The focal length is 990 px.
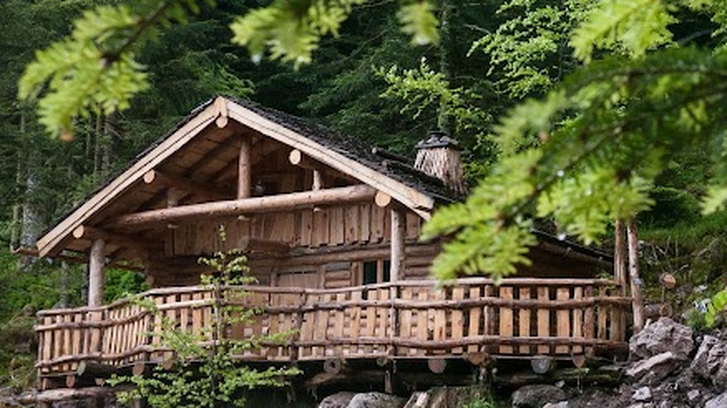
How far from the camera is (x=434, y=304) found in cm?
1530

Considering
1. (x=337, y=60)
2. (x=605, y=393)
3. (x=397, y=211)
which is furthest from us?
(x=337, y=60)

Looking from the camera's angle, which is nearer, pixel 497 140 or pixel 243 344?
pixel 497 140

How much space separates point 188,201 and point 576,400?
9603 mm

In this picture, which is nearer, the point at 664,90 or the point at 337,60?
the point at 664,90

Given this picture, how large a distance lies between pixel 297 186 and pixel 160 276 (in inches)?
152

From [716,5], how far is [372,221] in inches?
313

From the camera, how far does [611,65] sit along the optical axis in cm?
188

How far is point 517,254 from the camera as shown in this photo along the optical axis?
1.91 m

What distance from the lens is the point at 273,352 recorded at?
1628 cm

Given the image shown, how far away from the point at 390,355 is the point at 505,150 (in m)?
13.6

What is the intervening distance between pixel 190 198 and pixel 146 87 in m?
18.6

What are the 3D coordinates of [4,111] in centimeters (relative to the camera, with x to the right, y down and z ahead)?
(-688, -176, 1956)

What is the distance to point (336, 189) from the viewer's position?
57.6 ft

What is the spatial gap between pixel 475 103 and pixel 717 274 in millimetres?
8324

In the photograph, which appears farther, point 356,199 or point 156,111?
point 156,111

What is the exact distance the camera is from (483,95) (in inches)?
1007

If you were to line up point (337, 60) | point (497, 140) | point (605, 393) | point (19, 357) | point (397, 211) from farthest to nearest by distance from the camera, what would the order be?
point (337, 60), point (19, 357), point (397, 211), point (605, 393), point (497, 140)

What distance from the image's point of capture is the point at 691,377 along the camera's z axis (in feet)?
43.3

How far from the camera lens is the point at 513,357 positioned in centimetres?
1480

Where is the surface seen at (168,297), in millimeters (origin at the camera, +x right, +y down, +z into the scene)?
(-3386, 1636, 17483)

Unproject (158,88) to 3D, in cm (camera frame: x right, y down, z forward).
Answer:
(-561, -316, 2771)

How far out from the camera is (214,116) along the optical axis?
1814cm
